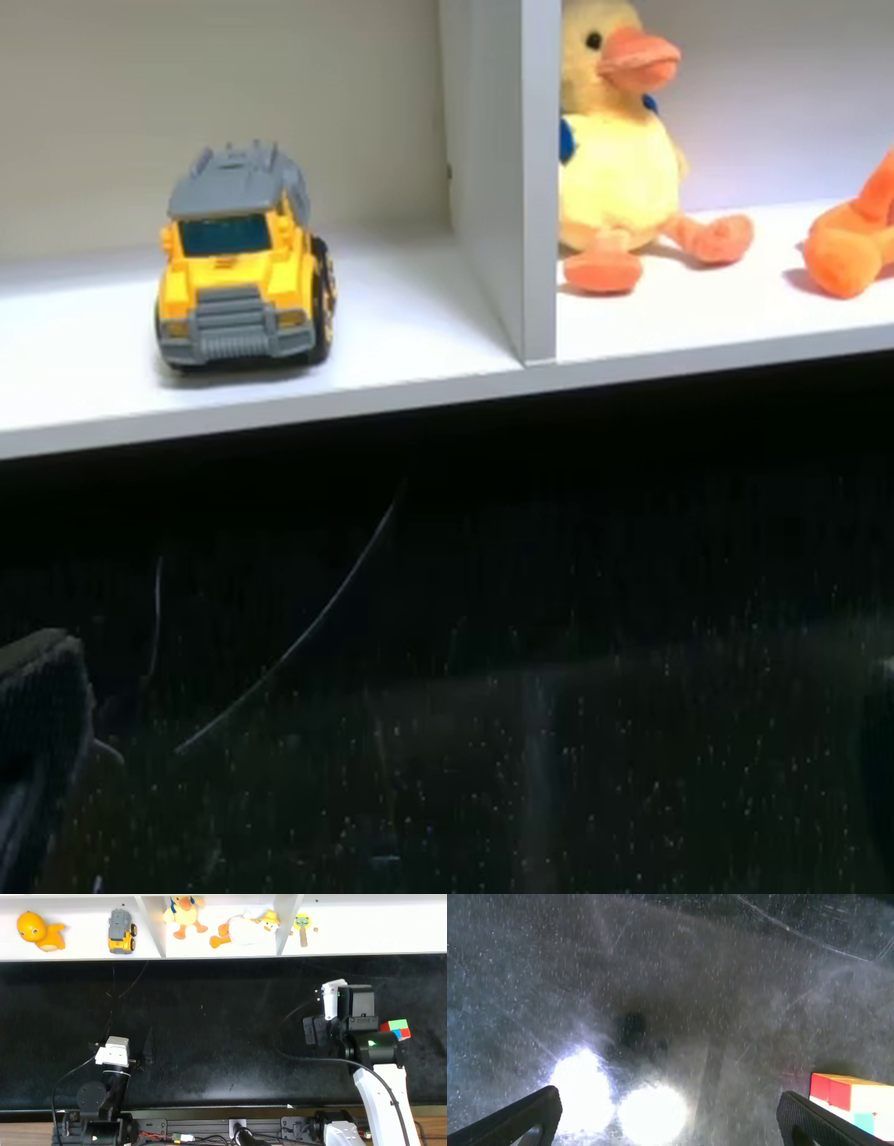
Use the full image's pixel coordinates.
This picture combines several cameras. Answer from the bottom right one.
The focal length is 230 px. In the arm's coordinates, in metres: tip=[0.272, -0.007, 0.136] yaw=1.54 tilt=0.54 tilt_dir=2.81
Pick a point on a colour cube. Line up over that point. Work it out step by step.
Colour cube: pixel (856, 1097)
Spot straight below the gripper: (648, 1056)
Gap right in the image ≈ 0.186 m
Gap up in the image ≈ -0.032 m
Image right, in the arm's axes = (cos(yaw), sin(yaw)) = (cos(1.54), sin(1.54)) = (0.031, 1.000)
Image up, in the arm's axes = (-sin(yaw), cos(yaw)) = (-1.000, 0.031)
Move = gap right · image right + gap up · image up = 0.186 · (0.031, 1.000) + (-0.032) · (-1.000, 0.031) = (0.038, 0.185) m
Goal = tip + move = (0.272, -0.007) + (0.038, 0.185) = (0.310, 0.178) m
Length of the move = √(0.038² + 0.185²) = 0.189 m
Lined up already (within 0.02 m)? 0.189 ≥ 0.02, so no
